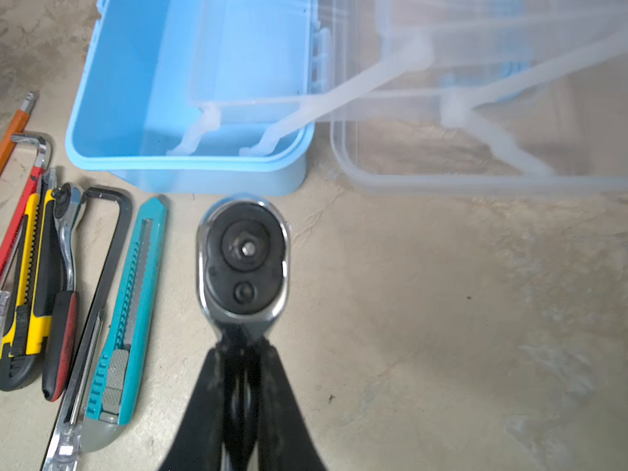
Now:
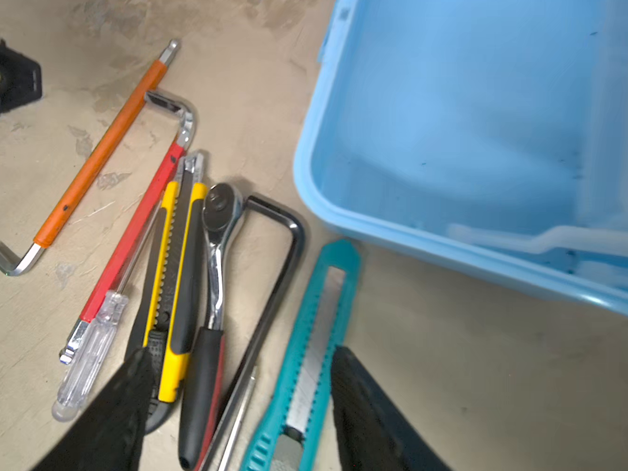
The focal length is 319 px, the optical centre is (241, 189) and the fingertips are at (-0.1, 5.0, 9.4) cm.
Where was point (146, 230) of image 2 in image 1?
[17, 236]
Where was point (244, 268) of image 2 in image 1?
[92, 243]
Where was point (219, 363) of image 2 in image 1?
[70, 313]
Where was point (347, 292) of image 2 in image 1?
[156, 232]
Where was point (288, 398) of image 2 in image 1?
[120, 322]
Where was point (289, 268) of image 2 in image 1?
[118, 229]
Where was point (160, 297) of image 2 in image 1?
[28, 281]
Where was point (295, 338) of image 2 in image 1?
[124, 278]
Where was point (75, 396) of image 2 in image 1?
out of view
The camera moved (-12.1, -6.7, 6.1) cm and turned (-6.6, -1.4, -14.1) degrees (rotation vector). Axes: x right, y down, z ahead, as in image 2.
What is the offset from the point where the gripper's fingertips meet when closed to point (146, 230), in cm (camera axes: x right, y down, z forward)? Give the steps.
In image 1: (17, 236)
Lens distortion: small
With the camera's turn undone = (17, 236) rotated by (6.6, 1.4, 14.1) degrees = (28, 145)
Shift in x = 28 − 146 = -118 px
Pixels from centre = 28 − 241 = -213 px
Depth = (focal length × move right − pixels from centre × move ahead) / shift = (319 × (-12.1) − (-213) × 6.1) / (-118) = (-3859.9 − (-1299.3)) / (-118) = -2560.6 / (-118) = 21.7 cm
Right of the camera ≈ -6.5 cm
Down from the camera ≈ 2.6 cm
From the fingertips = (right, down, depth) − fingertips = (-6.5, 2.6, 21.7) − (-0.1, 5.0, 9.4) = (-6.4, -2.4, 12.3) cm
Would closing now pinch that exact spot? no
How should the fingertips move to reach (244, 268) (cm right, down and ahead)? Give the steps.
In image 1: (92, 243)
Lens distortion: small
With the camera's turn undone = (92, 243) rotated by (6.6, 1.4, 14.1) degrees = (98, 170)
Shift in x = 98 − 244 = -146 px
Pixels from centre = 98 − 241 = -143 px
Depth = (focal length × move right − pixels from centre × move ahead) / shift = (319 × (-12.1) − (-143) × 6.1) / (-146) = (-3859.9 − (-872.3)) / (-146) = -2987.6 / (-146) = 20.5 cm
Right of the camera ≈ 0.2 cm
Down from the camera ≈ 4.8 cm
From the fingertips = (right, down, depth) − fingertips = (0.2, 4.8, 20.5) − (-0.1, 5.0, 9.4) = (0.3, -0.2, 11.1) cm
Would closing now pinch that exact spot? no
